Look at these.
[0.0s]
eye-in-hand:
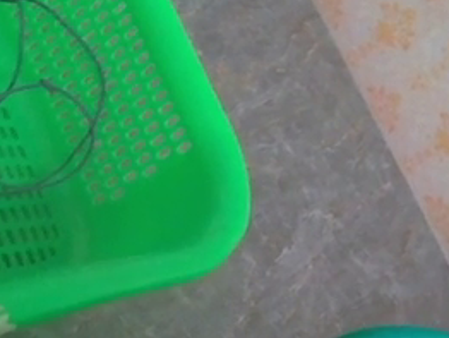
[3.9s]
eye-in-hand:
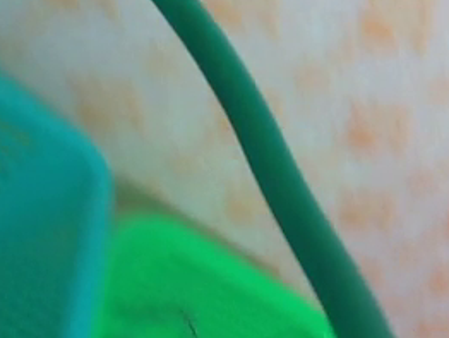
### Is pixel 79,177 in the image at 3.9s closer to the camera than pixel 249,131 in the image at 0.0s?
Yes

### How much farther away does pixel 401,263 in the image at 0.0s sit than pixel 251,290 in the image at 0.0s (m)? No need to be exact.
Around 0.14 m

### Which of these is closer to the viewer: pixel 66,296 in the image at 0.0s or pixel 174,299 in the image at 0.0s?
Pixel 66,296 in the image at 0.0s

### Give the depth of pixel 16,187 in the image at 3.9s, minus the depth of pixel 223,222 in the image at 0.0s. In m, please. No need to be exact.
0.14 m

